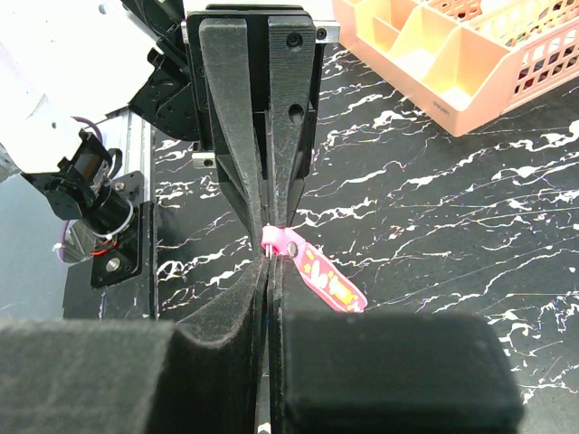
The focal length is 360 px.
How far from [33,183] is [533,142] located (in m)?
0.577

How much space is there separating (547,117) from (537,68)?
0.196 feet

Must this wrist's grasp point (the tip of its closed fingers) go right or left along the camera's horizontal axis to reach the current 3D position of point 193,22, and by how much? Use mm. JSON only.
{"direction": "left", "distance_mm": 37}

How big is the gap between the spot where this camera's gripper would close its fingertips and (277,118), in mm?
72

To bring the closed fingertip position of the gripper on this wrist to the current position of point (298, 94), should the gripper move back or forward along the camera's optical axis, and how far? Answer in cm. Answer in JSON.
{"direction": "forward", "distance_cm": 2.5}

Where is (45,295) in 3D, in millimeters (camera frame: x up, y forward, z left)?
(-101, 476, 331)

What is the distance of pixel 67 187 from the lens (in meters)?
0.400

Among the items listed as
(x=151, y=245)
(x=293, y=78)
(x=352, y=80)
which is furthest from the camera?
(x=352, y=80)

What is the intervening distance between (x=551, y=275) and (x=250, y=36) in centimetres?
33.1

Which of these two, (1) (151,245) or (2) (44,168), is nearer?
(2) (44,168)

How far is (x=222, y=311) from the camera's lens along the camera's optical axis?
84mm

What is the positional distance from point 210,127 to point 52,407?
0.201m

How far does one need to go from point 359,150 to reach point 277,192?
32.5cm

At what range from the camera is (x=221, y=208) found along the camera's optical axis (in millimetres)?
481

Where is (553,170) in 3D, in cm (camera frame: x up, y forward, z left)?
(5.4, 38.3, -28.6)

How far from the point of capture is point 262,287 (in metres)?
0.115

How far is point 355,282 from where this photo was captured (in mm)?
369

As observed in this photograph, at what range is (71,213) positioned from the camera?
43.1 cm

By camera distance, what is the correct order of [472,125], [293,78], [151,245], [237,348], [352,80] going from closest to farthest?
[237,348], [293,78], [472,125], [151,245], [352,80]

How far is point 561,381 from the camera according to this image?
0.906 ft

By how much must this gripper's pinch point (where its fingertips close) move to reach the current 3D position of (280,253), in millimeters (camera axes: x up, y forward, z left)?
(2, 11, -4)

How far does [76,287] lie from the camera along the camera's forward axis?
46.7cm

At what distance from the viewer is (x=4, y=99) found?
0.329 meters

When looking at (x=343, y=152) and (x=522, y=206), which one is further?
(x=343, y=152)

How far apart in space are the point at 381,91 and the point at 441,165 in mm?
171

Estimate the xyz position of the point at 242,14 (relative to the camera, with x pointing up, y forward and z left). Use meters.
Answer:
(0.095, 0.163, 0.022)

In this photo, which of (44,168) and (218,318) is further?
(44,168)
